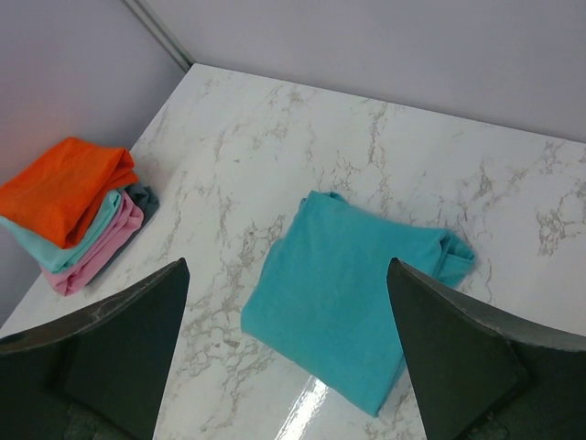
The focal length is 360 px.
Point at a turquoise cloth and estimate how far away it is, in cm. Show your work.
Position in the image: (318, 306)
Edges: (301, 366), (394, 222)
Span in pixels = √((394 − 301)² + (366 − 222)²) = 171 px
Physical span ≈ 18.8 cm
Depth = focal length × physical span ÷ span in pixels = 360 × 18.8 ÷ 171 = 39.6 cm
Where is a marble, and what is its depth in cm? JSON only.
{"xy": [239, 144], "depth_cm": 61.9}
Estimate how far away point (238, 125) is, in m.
0.642
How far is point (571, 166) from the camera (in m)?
0.383
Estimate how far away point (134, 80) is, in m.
0.763
